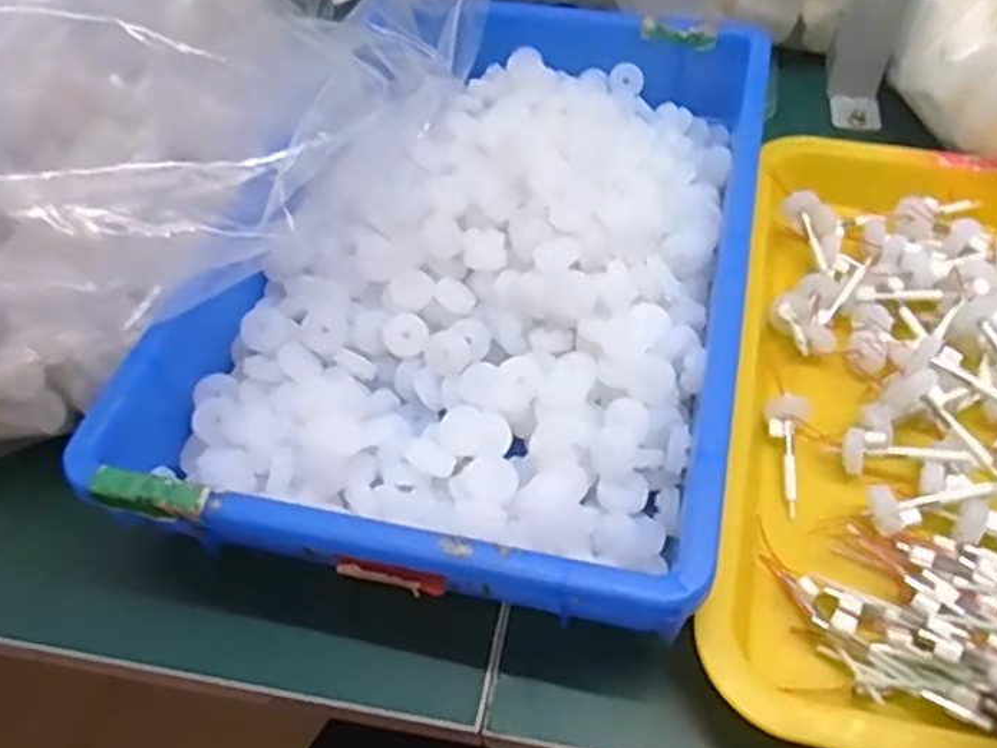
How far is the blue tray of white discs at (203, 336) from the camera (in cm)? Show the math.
Opposite edges: (64, 446), (729, 446)
Physical size ≈ 32.9 cm
Size in pixels = 729 − 64 = 665 px
Focal length ≈ 840 px
Distance = focal length × physical size / size in pixels = 840 × 32.9 / 665 = 41.6 cm
